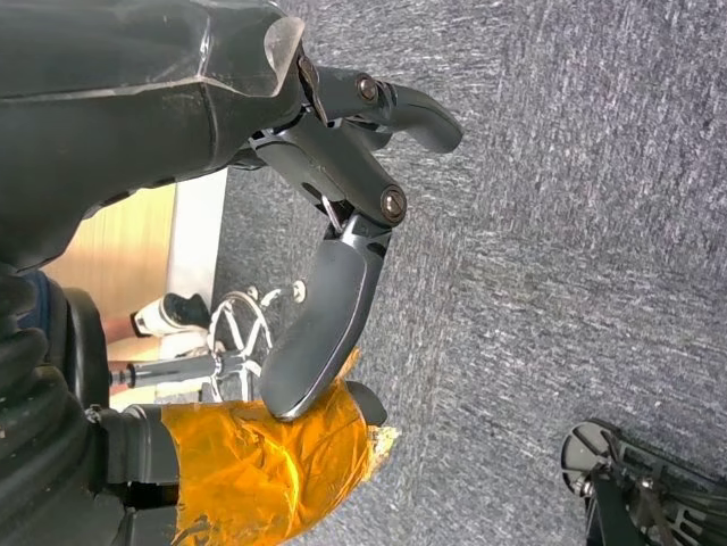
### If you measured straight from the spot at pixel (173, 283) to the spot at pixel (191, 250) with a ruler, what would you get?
My estimate is 0.6 feet.

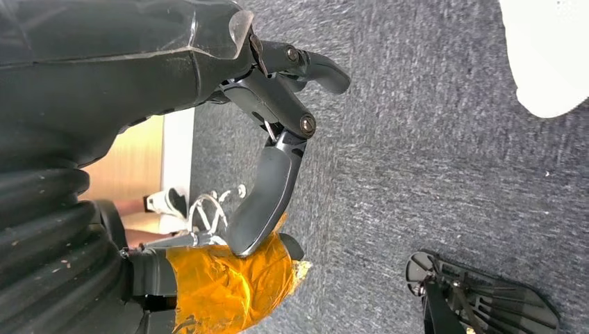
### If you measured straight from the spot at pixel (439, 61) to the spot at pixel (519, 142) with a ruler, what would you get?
My estimate is 0.7 feet.

